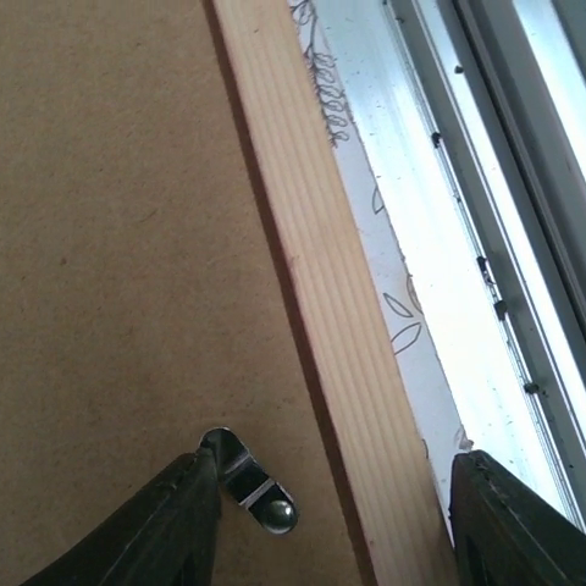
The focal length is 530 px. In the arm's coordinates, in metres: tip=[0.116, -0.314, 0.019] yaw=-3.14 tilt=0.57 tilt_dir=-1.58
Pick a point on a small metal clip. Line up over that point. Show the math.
Small metal clip: at (261, 497)
Where the gripper would land: (333, 479)
Error right in the image ≈ -0.013 m
Error up in the image ≈ -0.003 m
Image right, in the arm's axes = (cos(yaw), sin(yaw)) = (cos(-3.14), sin(-3.14)) = (-1.000, -0.002)
Image up, in the arm's axes = (-sin(yaw), cos(yaw)) = (0.002, -1.000)
Move = error right × image right + error up × image up = -0.013 × (-1.000, -0.002) + (-0.003) × (0.002, -1.000) = (0.013, 0.003) m
New position = tip + move = (0.116, -0.314) + (0.013, 0.003) = (0.129, -0.311) m
Distance to move = √(0.013² + 0.003²) = 0.013 m
Lined up to begin with (within 0.02 m)? 0.013 < 0.02, so yes
